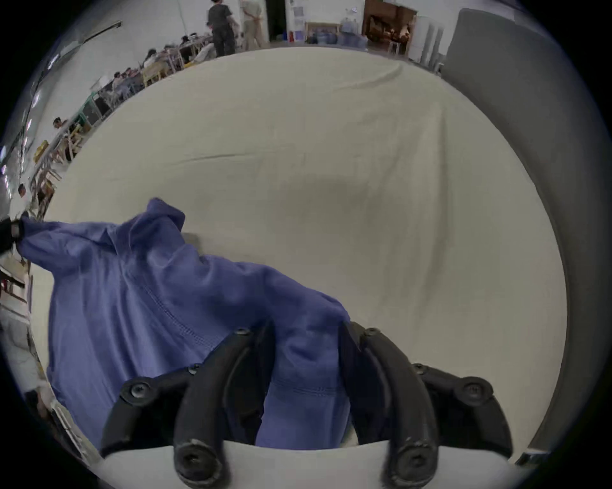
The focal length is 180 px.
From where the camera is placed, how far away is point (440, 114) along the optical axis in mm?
245

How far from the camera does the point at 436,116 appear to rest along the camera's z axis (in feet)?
0.81
